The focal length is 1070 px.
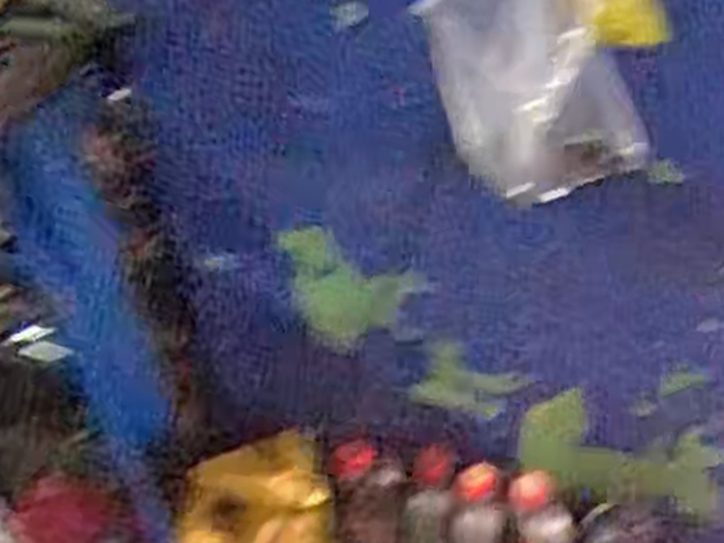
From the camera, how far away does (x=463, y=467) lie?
150.6 centimetres

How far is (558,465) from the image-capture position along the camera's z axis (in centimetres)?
147.9

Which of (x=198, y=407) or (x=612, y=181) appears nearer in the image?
(x=612, y=181)

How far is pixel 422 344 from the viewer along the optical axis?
1.429 meters

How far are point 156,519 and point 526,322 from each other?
1.949 feet

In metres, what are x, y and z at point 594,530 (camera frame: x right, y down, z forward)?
(0.328, 0.366, 1.505)

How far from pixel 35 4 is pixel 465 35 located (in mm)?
517

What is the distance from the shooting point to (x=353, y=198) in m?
1.332

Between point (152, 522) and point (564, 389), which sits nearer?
point (564, 389)

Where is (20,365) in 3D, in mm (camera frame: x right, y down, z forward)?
(-460, 125, 1600)

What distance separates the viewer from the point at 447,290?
136.2 centimetres

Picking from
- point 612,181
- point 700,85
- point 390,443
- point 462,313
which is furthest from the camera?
point 390,443

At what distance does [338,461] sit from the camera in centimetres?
153.4

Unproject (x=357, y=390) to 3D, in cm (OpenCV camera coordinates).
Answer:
(-0.2, 16.1, 149.2)

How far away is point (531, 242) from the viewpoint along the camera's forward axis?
1.263 meters

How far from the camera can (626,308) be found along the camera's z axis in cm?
129.4

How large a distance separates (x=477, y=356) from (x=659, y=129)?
45.4 centimetres

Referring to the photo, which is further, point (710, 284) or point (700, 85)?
point (710, 284)

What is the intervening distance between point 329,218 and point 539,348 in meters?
0.316

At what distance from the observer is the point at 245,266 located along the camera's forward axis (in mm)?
1468

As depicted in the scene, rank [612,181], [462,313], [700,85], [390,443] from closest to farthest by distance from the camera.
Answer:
[700,85], [612,181], [462,313], [390,443]

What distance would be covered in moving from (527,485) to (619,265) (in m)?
0.396

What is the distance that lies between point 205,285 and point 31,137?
1.053ft
